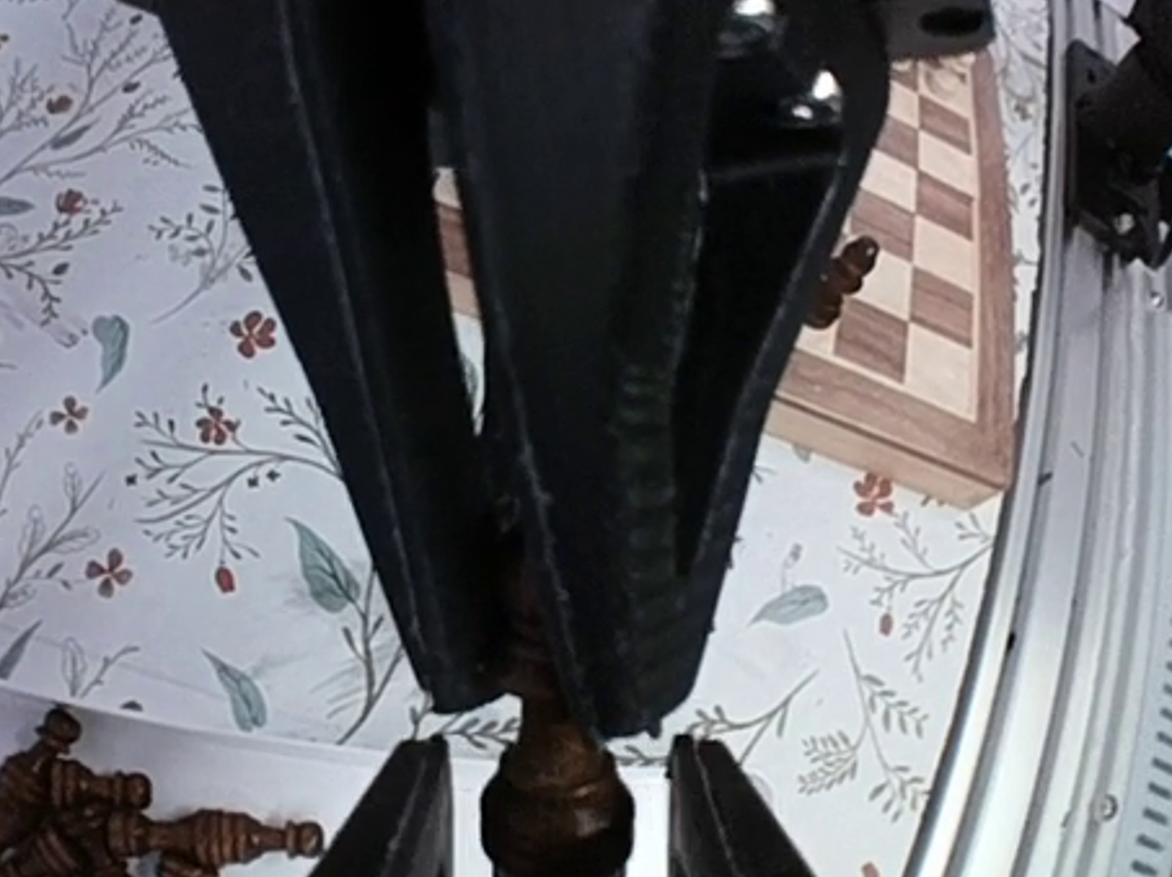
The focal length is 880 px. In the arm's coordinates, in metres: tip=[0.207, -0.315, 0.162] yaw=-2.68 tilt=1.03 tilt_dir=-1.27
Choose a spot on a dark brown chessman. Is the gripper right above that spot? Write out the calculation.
Dark brown chessman: pixel (862, 262)
Going straight down, the gripper lands at: (562, 775)
Offset right in the picture ≈ 0.128 m
Offset up in the picture ≈ 0.163 m
Picture right, in the arm's axes = (cos(yaw), sin(yaw)) = (cos(-2.68), sin(-2.68)) = (-0.895, -0.445)
Picture up, in the arm's axes = (-sin(yaw), cos(yaw)) = (0.445, -0.895)
Move = offset right × picture right + offset up × picture up = 0.128 × (-0.895, -0.445) + 0.163 × (0.445, -0.895) = (-0.042, -0.203) m
Goal = tip + move = (0.207, -0.315) + (-0.042, -0.203) = (0.165, -0.518) m
Distance to move = √((-0.042)² + (-0.203)²) = 0.207 m
Lined up (within 0.02 m)? 0.207 ≥ 0.02, so no
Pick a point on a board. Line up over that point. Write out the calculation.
Board: pixel (896, 391)
Going straight down, the gripper lands at: (562, 775)
Offset right in the picture ≈ 0.158 m
Offset up in the picture ≈ 0.137 m
Picture right, in the arm's axes = (cos(yaw), sin(yaw)) = (cos(-2.68), sin(-2.68)) = (-0.895, -0.445)
Picture up, in the arm's axes = (-sin(yaw), cos(yaw)) = (0.445, -0.895)
Move = offset right × picture right + offset up × picture up = 0.158 × (-0.895, -0.445) + 0.137 × (0.445, -0.895) = (-0.080, -0.193) m
Goal = tip + move = (0.207, -0.315) + (-0.080, -0.193) = (0.127, -0.508) m
Distance to move = √((-0.080)² + (-0.193)²) = 0.209 m
Lined up before moving (within 0.02 m)? 0.209 ≥ 0.02, so no
